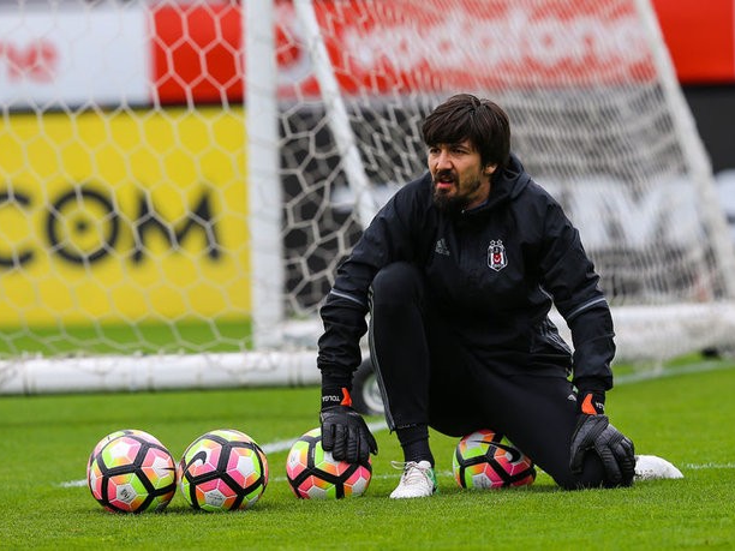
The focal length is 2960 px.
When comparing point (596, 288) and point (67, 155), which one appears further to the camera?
point (67, 155)

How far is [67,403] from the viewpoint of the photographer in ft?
58.6

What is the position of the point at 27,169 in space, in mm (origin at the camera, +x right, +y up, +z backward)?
(-3119, 968, -27100)

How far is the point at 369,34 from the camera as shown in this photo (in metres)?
16.0

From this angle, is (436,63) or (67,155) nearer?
(436,63)

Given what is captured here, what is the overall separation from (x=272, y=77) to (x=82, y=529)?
22.7ft

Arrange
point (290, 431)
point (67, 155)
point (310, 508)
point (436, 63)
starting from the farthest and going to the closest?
point (67, 155)
point (436, 63)
point (290, 431)
point (310, 508)

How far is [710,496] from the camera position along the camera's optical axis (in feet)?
28.7

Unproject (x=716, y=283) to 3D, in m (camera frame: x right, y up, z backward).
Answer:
(2.57, -0.06, -21.76)

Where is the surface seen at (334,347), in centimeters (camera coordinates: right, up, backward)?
(-10, -23, -930)

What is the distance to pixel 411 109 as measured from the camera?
51.6 ft

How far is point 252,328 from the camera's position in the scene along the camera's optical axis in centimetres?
1581

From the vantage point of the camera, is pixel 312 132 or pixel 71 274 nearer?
pixel 312 132

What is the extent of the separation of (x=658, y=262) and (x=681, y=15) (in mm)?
9905

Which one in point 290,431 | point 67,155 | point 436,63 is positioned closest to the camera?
point 290,431

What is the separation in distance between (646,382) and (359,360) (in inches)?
368

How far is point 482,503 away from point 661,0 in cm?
2255

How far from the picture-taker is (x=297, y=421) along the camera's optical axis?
1474 centimetres

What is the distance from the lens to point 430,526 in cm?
786

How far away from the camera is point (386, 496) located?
30.9 feet

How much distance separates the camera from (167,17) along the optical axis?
2063cm

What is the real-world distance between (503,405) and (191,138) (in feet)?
52.2

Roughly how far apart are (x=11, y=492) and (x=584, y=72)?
11217 millimetres
